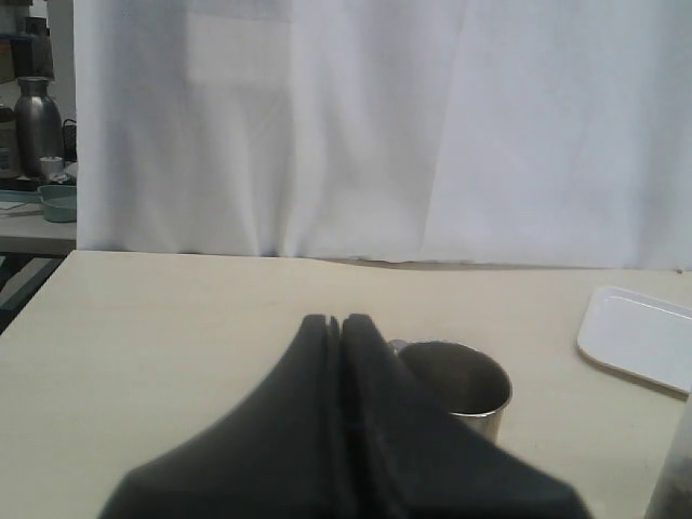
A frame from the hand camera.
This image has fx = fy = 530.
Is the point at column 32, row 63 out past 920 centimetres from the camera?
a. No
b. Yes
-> a. No
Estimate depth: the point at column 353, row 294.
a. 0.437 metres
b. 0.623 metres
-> b. 0.623 metres
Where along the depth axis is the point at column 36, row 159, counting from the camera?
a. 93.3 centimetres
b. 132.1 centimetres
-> a. 93.3 centimetres
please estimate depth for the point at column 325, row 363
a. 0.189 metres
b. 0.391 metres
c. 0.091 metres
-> c. 0.091 metres
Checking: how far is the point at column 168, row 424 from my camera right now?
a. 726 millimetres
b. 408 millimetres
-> b. 408 millimetres
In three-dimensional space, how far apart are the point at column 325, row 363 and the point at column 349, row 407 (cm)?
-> 0.8 centimetres
